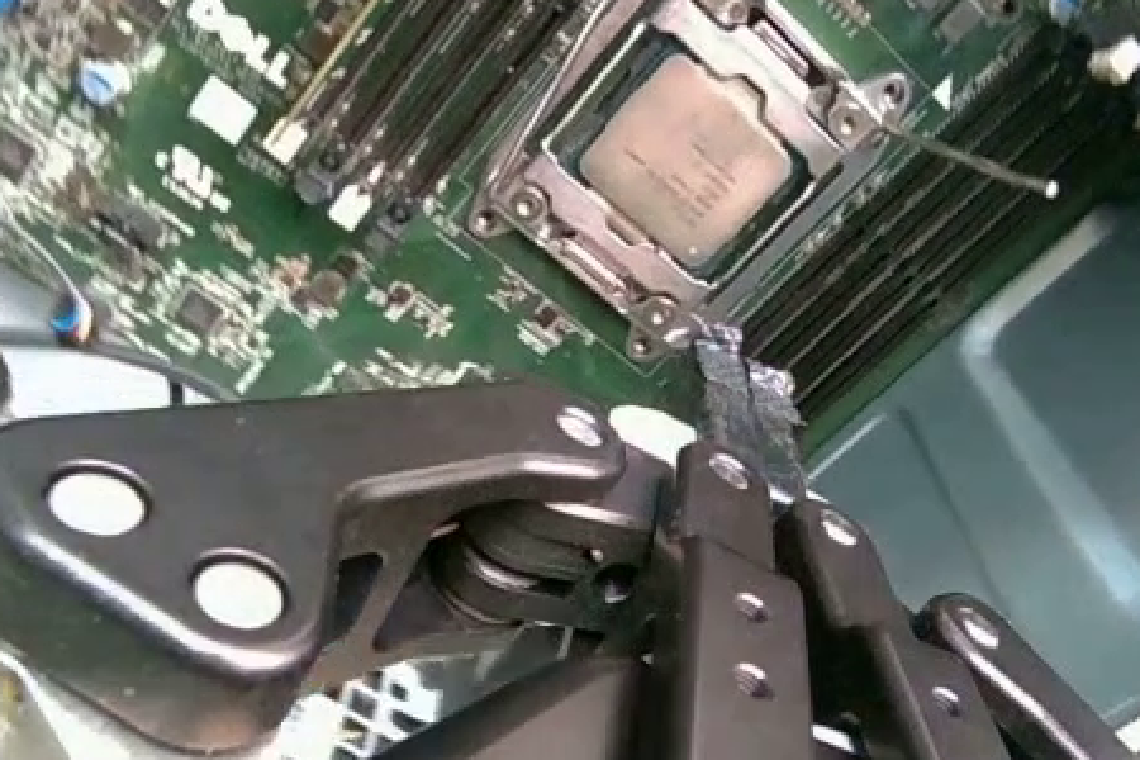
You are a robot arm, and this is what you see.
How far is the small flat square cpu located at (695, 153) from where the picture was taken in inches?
around 9.9in

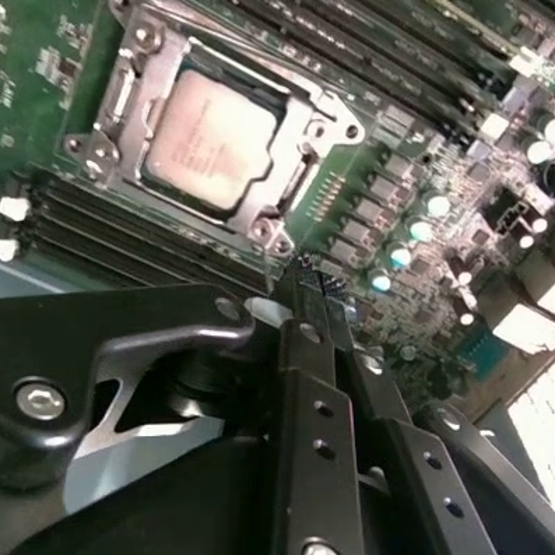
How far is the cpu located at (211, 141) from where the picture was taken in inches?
around 8.3in

